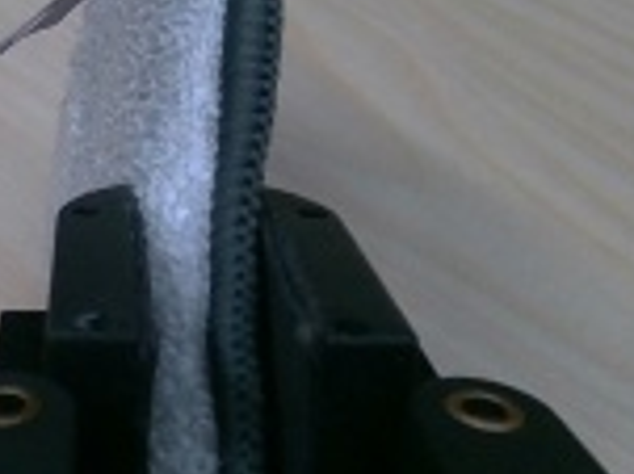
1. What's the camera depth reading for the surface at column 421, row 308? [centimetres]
19.6 centimeters
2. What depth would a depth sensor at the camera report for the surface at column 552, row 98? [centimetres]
22.6 centimeters
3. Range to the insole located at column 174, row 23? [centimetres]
12.0 centimeters
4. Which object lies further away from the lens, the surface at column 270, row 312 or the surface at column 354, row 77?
the surface at column 354, row 77
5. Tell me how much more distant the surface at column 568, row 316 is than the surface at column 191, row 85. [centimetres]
9.0 centimeters
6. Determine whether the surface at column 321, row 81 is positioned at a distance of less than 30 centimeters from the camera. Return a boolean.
true
